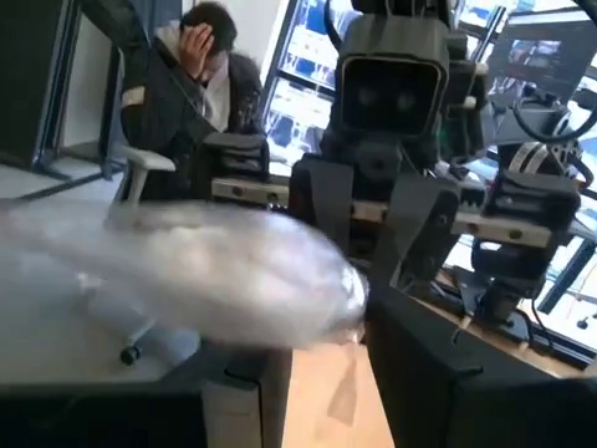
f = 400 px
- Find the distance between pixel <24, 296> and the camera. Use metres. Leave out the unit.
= 1.48
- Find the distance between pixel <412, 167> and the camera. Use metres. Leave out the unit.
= 0.21
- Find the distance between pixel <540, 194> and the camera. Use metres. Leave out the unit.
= 0.19
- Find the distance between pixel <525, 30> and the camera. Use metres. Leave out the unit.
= 1.27
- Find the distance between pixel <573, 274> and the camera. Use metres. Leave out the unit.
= 2.66
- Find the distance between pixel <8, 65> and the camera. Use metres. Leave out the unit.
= 2.13
